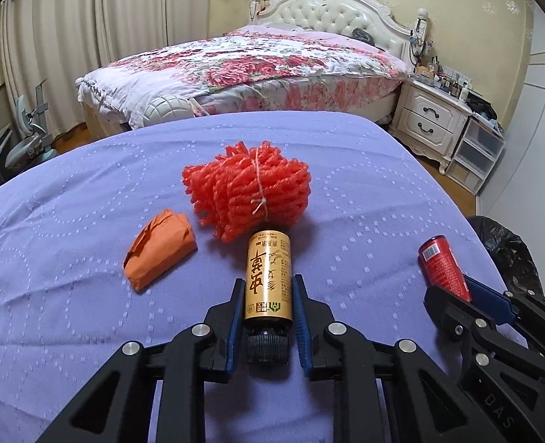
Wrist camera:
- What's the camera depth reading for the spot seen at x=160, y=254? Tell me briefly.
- The spot seen at x=160, y=254 sits 12.6 cm from the camera.
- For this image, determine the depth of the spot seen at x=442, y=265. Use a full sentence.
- From the lens, the spot seen at x=442, y=265 is about 11.7 cm away.
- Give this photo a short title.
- Robot gripper at a cloth-covered table
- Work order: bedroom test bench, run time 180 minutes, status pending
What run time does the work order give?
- 180 minutes
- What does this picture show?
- A black robot gripper holds a small bottle with a gold label over a table with a purple-blue cover, with red and orange items nearby and a bed in the background.
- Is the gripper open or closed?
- Closed on an object
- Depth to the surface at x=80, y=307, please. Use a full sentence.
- The range from the camera to the surface at x=80, y=307 is 10.5 cm.
